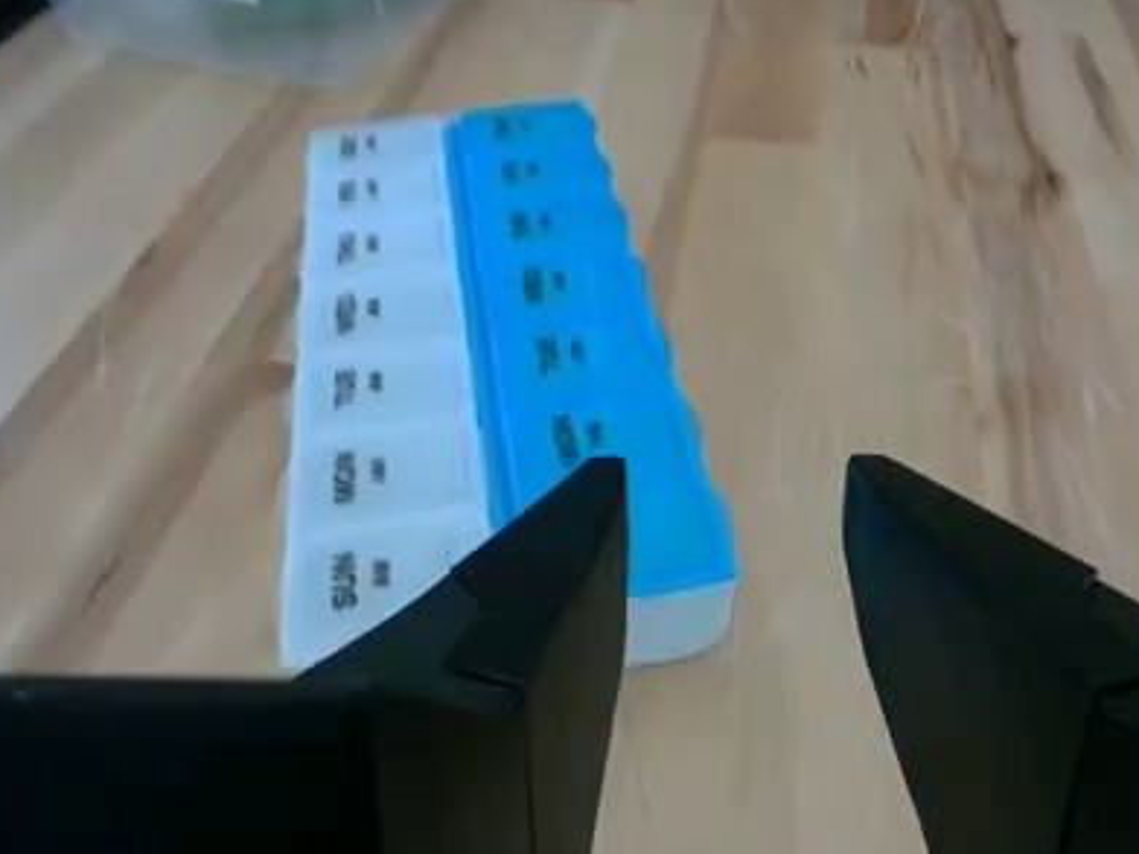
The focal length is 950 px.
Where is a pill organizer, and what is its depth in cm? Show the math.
Pixel: (473, 389)
Opposite edges: (293, 385), (677, 382)
Size in the image = sqrt((677 - 293)^2 + (385 - 382)^2) = 384 px
True size ≈ 9.3 cm
Distance = focal length * true size / size in the image = 950 * 9.3 / 384 = 23.0 cm
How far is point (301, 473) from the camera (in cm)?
20.9
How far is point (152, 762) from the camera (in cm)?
3.5
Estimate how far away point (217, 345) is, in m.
0.283
